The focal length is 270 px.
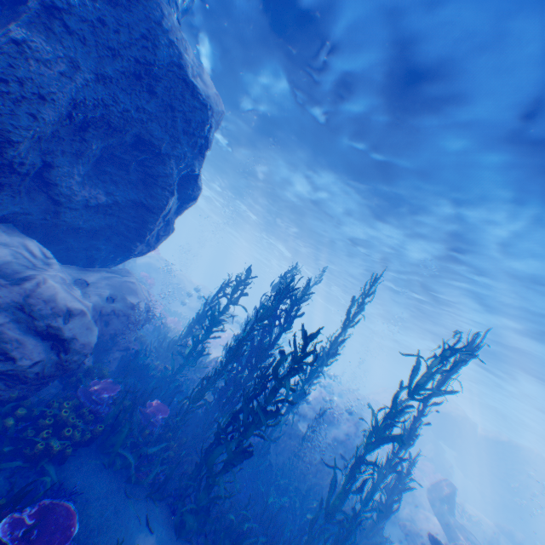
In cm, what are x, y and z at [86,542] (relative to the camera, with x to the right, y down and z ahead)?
(-354, 514, 518)

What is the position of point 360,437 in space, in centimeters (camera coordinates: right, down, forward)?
(790, 1478, 2444)

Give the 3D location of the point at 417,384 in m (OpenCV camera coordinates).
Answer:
(3.73, 2.88, 7.01)

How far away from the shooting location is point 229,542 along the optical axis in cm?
593

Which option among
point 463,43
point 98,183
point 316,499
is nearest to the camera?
point 463,43

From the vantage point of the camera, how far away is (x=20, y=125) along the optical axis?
5.29 meters

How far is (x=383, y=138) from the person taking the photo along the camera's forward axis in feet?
32.3

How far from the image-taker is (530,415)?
2867cm

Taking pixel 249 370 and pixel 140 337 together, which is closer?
pixel 249 370

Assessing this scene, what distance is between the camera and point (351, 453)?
22.4 m

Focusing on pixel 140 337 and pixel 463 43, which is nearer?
pixel 463 43

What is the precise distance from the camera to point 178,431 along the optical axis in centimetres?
793

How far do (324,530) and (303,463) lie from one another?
5.02 meters

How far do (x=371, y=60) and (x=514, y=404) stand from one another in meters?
37.1

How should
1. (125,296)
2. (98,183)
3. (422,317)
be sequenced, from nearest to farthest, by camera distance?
(98,183), (125,296), (422,317)

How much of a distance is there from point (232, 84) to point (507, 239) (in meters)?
13.3

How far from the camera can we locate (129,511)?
6004 millimetres

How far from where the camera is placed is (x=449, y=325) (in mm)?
21391

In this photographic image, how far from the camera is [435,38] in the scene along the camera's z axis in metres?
6.41

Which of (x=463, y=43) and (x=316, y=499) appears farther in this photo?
(x=316, y=499)

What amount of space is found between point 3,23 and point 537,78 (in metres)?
11.1

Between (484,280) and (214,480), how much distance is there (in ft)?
47.3

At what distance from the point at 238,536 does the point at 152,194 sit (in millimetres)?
9621
